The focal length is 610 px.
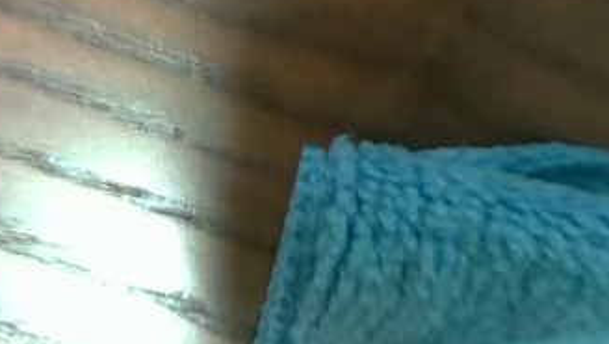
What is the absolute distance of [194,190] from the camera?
0.305ft

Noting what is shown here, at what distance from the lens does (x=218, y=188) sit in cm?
9.3

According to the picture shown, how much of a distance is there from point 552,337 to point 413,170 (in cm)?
3.5

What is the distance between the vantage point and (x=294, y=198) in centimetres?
9.0

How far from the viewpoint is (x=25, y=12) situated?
8.7 cm

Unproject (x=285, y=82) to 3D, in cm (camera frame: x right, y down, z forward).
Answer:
(-0.2, -1.3, 8.8)

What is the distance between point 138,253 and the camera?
0.096 m

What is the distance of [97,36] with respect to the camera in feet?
0.286

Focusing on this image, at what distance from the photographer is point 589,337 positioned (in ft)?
0.290

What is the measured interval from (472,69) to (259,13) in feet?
0.103

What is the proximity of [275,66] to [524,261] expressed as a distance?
1.80 inches

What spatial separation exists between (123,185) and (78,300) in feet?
0.067

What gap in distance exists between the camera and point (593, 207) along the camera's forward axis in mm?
86

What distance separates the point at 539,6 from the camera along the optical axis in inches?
3.31

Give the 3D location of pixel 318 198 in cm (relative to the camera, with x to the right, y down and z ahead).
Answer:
(0.2, 0.4, 8.8)

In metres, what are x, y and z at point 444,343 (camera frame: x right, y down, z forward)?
(0.021, 0.026, 0.089)
